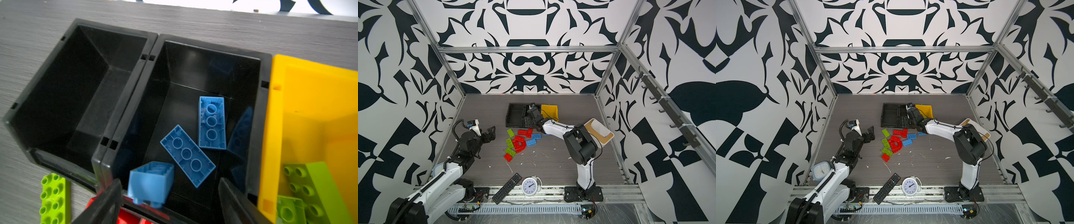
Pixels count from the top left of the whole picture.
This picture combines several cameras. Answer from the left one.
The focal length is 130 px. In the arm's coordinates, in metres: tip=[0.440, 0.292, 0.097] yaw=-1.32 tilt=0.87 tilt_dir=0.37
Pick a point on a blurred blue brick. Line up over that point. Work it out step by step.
Blurred blue brick: at (151, 182)
Spot straight below the gripper: (179, 177)
Error right in the image ~ -0.018 m
Error up in the image ~ 0.001 m
Image right, in the arm's axes = (cos(yaw), sin(yaw)) = (cos(-1.32), sin(-1.32)) = (0.248, -0.969)
Image up, in the arm's axes = (-sin(yaw), cos(yaw)) = (0.969, 0.248)
Move = error right * image right + error up * image up = -0.018 * (0.248, -0.969) + 0.001 * (0.969, 0.248) = (-0.003, 0.018) m
New position = tip + move = (0.440, 0.292) + (-0.003, 0.018) = (0.437, 0.310) m
Distance to move = sqrt((-0.003)**2 + 0.018**2) = 0.018 m
Lined up before the move (within 0.02 m)? 0.018 < 0.02, so yes
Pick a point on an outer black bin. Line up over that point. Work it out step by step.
Outer black bin: at (108, 29)
Spot straight below the gripper: (179, 177)
Error right in the image ~ -0.080 m
Error up in the image ~ 0.165 m
Image right, in the arm's axes = (cos(yaw), sin(yaw)) = (cos(-1.32), sin(-1.32)) = (0.248, -0.969)
Image up, in the arm's axes = (-sin(yaw), cos(yaw)) = (0.969, 0.248)
Move = error right * image right + error up * image up = -0.080 * (0.248, -0.969) + 0.165 * (0.969, 0.248) = (0.140, 0.118) m
New position = tip + move = (0.440, 0.292) + (0.140, 0.118) = (0.580, 0.410) m
Distance to move = sqrt(0.140**2 + 0.118**2) = 0.183 m
Lined up before the move (within 0.02 m)? 0.183 >= 0.02, so no
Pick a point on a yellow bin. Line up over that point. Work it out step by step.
Yellow bin: at (309, 97)
Spot straight below the gripper: (179, 177)
Error right in the image ~ 0.152 m
Error up in the image ~ 0.079 m
Image right, in the arm's axes = (cos(yaw), sin(yaw)) = (cos(-1.32), sin(-1.32)) = (0.248, -0.969)
Image up, in the arm's axes = (-sin(yaw), cos(yaw)) = (0.969, 0.248)
Move = error right * image right + error up * image up = 0.152 * (0.248, -0.969) + 0.079 * (0.969, 0.248) = (0.114, -0.128) m
New position = tip + move = (0.440, 0.292) + (0.114, -0.128) = (0.554, 0.164) m
Distance to move = sqrt(0.114**2 + (-0.128)**2) = 0.171 m
Lined up before the move (within 0.02 m)? 0.171 >= 0.02, so no
